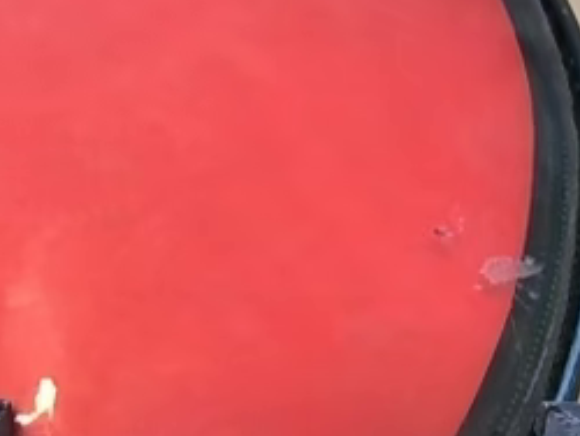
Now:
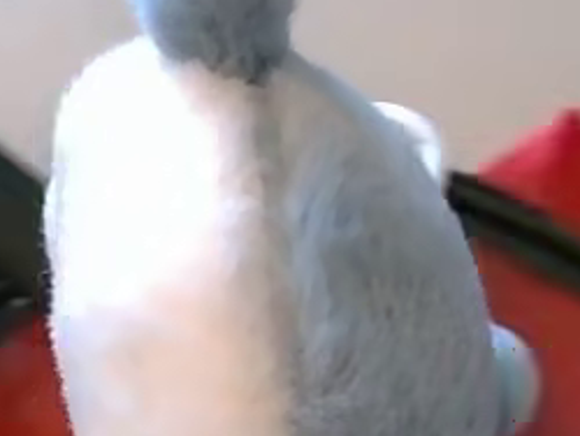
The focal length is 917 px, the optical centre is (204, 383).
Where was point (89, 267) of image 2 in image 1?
out of view
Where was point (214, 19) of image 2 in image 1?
out of view
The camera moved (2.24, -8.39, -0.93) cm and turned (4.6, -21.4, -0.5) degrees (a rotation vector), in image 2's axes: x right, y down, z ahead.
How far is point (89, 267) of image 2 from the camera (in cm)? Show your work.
Same point in image 1: out of view, so can't triangulate
Estimated depth ≈ 6.8 cm
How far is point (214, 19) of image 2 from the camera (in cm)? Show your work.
Same point in image 1: out of view, so can't triangulate
Estimated depth ≈ 6.7 cm
